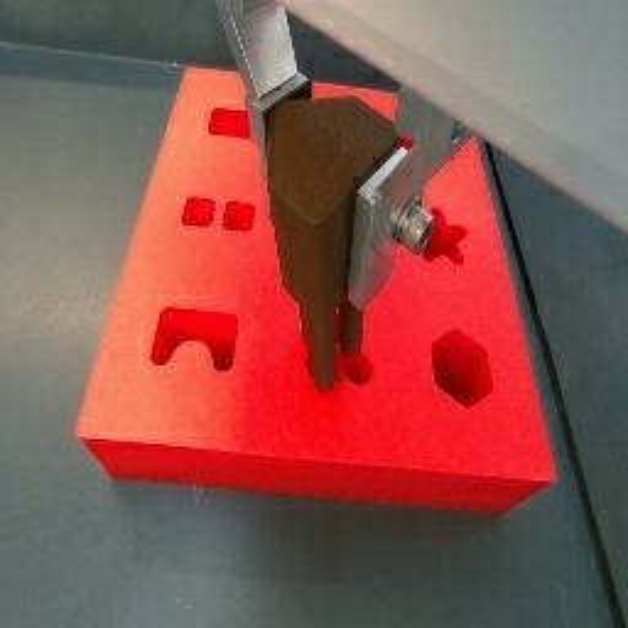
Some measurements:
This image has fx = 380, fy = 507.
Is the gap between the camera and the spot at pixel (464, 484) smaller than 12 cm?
no
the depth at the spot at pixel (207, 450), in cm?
17.6
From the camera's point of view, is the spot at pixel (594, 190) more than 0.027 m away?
yes
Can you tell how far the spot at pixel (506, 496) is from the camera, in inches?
8.0
